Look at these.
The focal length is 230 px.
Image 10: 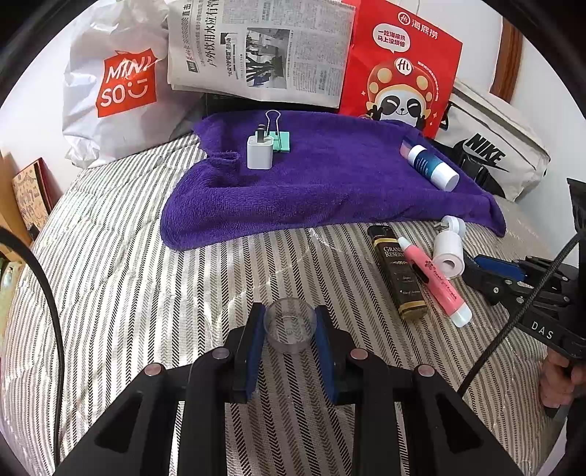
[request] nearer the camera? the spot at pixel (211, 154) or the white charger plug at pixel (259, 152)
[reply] spot at pixel (211, 154)
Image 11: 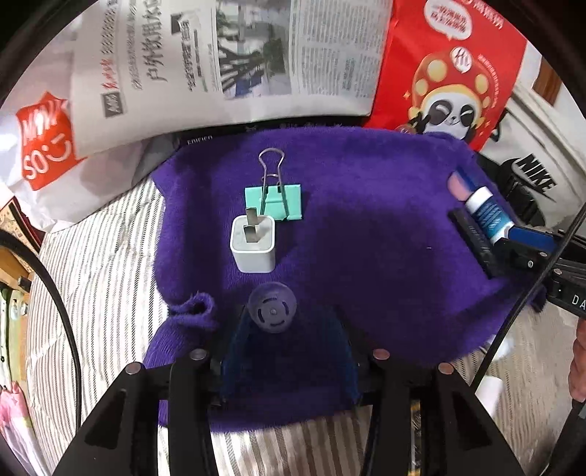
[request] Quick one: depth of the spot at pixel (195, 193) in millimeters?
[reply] 154
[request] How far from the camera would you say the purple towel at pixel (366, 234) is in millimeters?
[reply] 168
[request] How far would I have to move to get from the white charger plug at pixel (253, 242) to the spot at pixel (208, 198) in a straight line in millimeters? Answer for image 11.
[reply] 67
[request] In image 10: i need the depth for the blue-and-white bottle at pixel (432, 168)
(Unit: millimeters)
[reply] 236
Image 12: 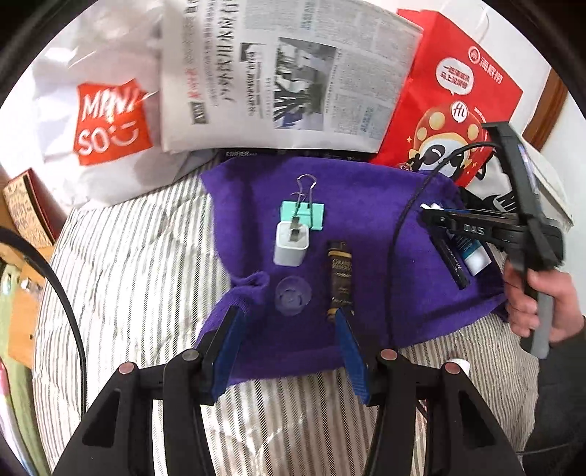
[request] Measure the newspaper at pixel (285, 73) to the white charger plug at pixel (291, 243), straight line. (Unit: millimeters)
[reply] 170
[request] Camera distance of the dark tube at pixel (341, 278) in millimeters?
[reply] 189
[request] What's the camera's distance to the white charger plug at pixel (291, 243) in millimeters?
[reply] 179
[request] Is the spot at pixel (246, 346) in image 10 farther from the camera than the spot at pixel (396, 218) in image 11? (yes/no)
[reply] No.
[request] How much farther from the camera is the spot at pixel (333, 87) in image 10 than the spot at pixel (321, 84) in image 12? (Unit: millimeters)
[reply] 88
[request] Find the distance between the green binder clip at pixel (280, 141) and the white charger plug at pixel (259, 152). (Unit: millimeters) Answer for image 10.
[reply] 54
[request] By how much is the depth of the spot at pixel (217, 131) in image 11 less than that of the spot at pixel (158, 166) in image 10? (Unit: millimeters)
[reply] 48
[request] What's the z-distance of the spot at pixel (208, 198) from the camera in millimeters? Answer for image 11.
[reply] 166
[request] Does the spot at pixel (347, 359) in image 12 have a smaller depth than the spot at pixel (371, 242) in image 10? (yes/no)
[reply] Yes.
